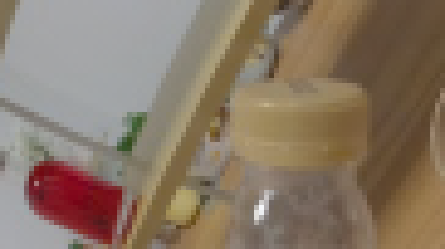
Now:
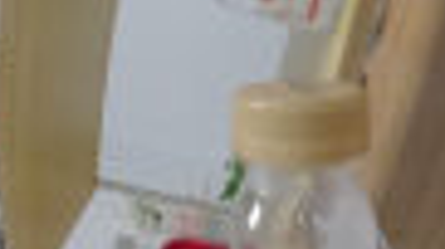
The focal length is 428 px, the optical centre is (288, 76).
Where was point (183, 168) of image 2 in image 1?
[84, 114]
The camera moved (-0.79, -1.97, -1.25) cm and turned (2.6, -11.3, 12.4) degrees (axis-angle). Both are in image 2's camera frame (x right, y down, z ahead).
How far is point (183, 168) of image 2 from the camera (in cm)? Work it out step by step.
Same point in image 1: (84, 114)
Lens distortion: too large to triangulate
Depth: about 206.0 cm
